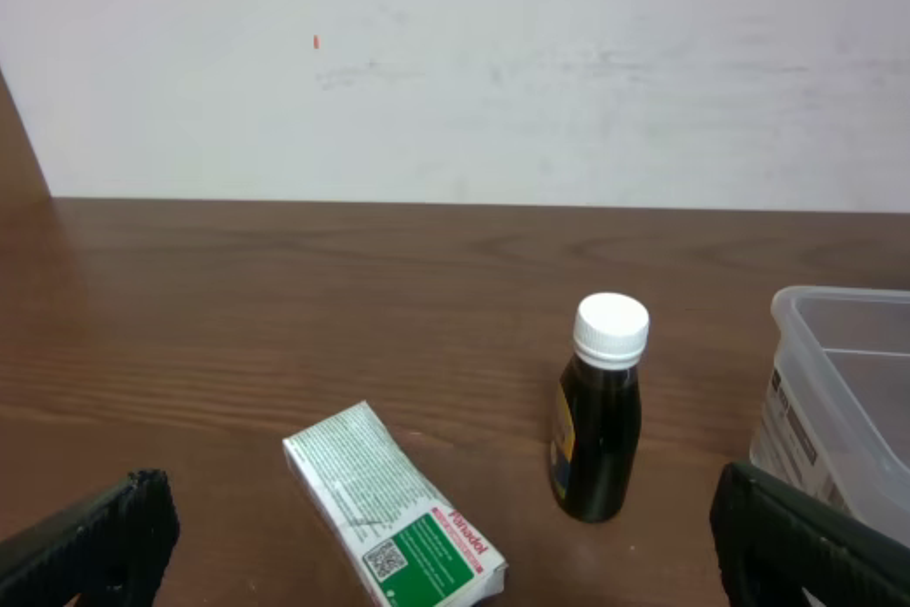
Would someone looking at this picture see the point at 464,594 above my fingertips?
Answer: no
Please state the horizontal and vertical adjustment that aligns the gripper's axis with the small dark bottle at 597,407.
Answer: right: 7.2 centimetres, then down: 7.8 centimetres
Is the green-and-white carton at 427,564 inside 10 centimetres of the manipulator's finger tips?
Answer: no
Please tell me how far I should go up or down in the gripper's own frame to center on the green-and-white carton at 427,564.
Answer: down: 12.7 centimetres
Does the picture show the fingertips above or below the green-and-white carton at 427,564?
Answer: above
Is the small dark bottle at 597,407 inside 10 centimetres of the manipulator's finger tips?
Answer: no
